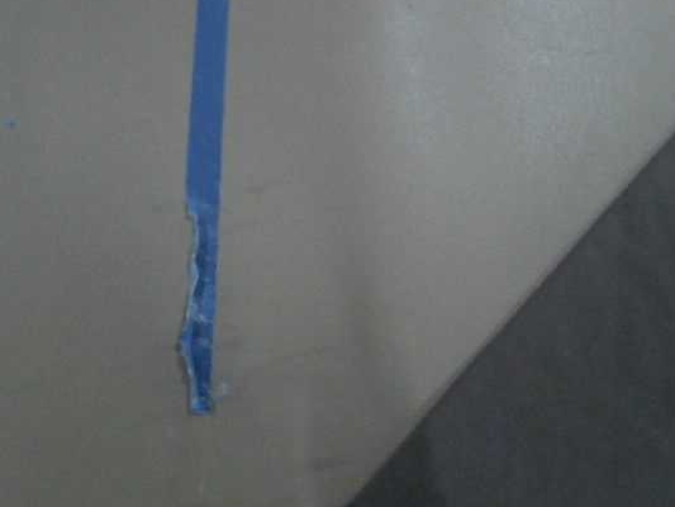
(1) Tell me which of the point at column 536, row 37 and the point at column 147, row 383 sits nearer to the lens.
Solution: point at column 147, row 383
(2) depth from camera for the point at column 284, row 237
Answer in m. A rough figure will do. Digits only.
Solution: 0.17
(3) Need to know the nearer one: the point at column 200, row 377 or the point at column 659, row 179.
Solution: point at column 200, row 377
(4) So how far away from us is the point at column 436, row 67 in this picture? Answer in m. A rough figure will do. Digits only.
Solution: 0.19
